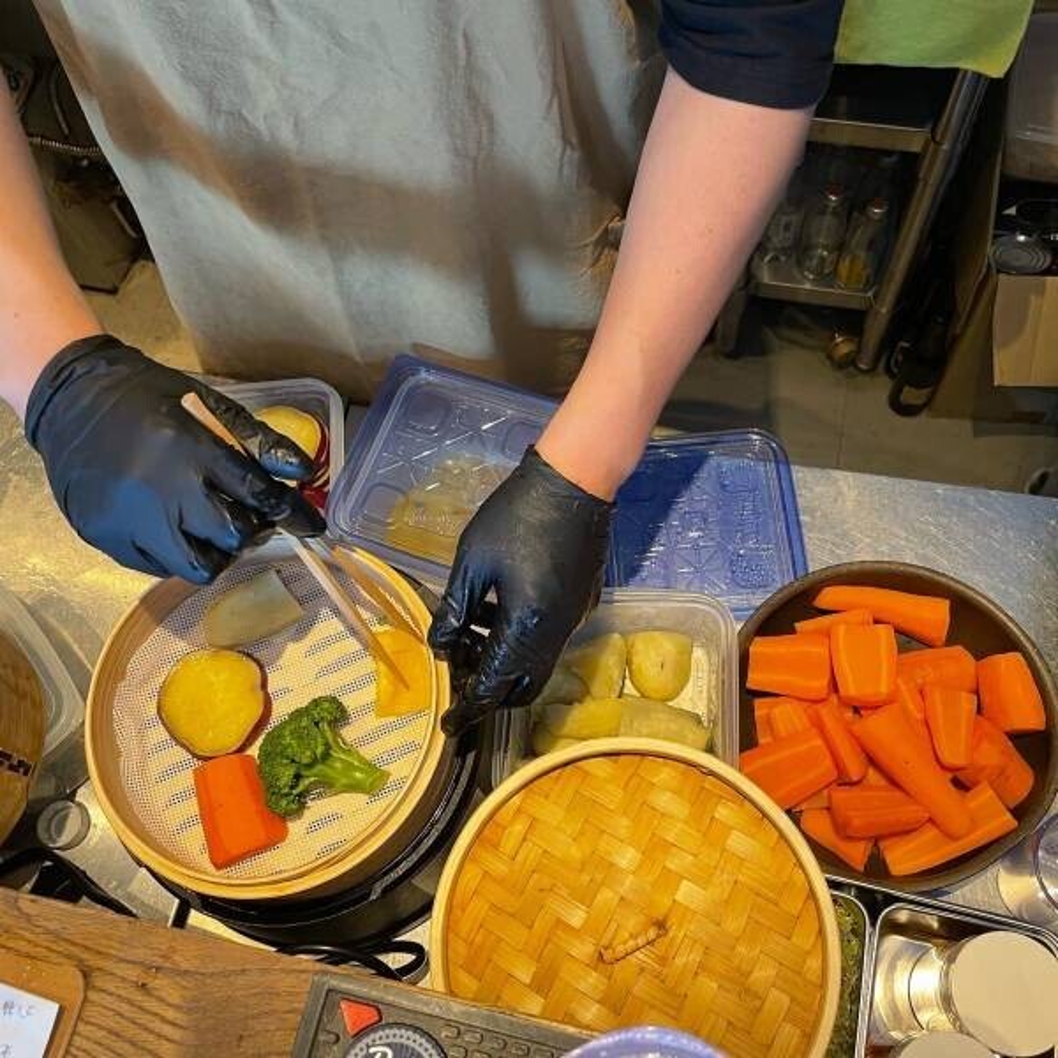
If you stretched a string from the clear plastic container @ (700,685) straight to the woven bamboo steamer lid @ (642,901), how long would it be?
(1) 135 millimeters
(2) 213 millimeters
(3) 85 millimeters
2
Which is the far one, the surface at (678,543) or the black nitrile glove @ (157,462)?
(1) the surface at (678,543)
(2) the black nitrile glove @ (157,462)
1
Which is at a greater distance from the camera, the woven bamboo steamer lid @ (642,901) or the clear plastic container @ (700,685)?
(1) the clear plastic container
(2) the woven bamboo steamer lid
1
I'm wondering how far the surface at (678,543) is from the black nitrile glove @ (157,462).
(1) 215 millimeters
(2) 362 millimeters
2
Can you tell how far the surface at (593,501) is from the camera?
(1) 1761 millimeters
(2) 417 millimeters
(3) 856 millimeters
3
